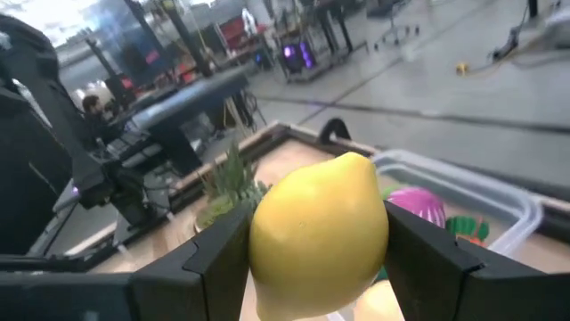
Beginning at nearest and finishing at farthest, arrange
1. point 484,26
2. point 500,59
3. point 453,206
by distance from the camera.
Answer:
point 453,206 < point 500,59 < point 484,26

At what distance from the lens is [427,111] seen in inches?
90.61

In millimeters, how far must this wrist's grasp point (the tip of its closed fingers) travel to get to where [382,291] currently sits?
139

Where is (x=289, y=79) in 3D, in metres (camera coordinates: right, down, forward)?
(0.052, -1.476, 5.196)

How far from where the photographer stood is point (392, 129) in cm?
229.4

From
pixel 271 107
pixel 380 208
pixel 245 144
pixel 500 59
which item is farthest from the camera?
pixel 271 107

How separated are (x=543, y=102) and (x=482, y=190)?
2131mm

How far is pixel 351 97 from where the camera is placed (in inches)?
129.17

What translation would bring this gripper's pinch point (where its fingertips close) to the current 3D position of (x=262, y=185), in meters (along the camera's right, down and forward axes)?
(-0.044, 0.014, 0.300)

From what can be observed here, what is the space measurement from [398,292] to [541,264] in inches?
8.88

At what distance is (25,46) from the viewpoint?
18.55 inches

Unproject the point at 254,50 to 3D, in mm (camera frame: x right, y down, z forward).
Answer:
(-552, -1934, 5001)

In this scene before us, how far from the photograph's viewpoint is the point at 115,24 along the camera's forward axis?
0.913 m

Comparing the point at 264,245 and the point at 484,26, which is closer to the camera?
the point at 264,245

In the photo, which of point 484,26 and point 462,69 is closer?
point 462,69

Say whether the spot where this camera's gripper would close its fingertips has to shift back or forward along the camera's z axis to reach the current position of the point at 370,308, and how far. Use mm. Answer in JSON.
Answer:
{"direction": "forward", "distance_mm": 95}

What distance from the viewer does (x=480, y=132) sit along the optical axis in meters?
1.798

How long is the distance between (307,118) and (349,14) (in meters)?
2.617

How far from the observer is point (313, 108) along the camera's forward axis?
11.618ft

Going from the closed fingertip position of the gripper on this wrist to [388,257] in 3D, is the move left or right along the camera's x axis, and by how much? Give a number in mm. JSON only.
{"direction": "right", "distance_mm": 22}

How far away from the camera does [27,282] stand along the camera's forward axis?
0.114 feet

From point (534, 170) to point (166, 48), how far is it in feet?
5.469

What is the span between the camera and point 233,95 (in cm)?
111.1

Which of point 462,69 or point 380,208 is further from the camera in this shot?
point 462,69

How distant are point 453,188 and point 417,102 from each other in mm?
2507

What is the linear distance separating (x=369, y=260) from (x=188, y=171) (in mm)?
1016

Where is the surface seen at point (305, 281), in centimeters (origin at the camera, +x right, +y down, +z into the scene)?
(0.5, 3.2, 7.7)
